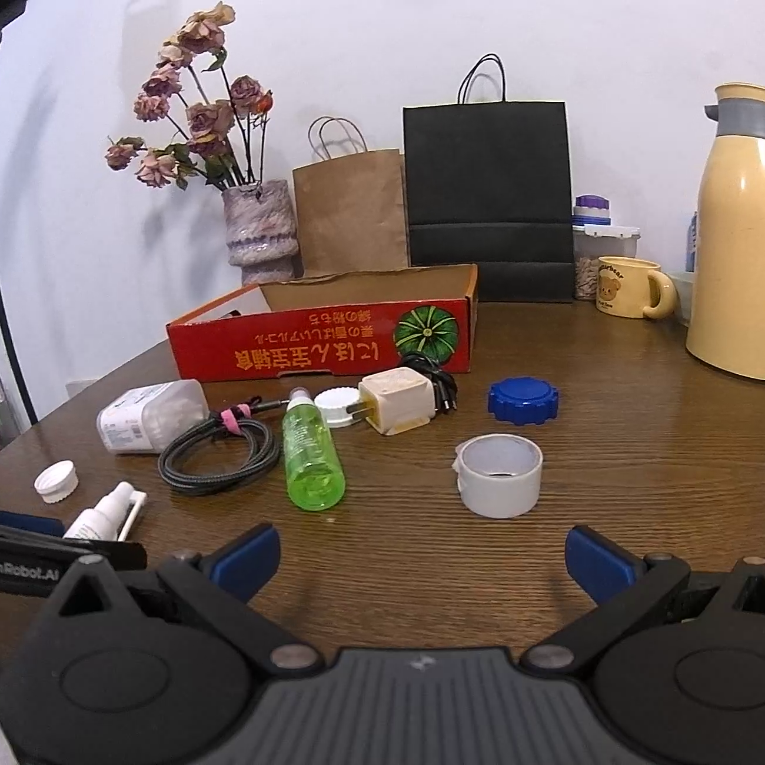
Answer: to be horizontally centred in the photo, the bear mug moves left.
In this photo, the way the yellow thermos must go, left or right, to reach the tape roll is left.
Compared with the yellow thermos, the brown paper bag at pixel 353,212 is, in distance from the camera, farther.
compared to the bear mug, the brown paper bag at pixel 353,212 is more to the left in this shot.
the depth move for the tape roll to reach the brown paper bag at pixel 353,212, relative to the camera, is farther
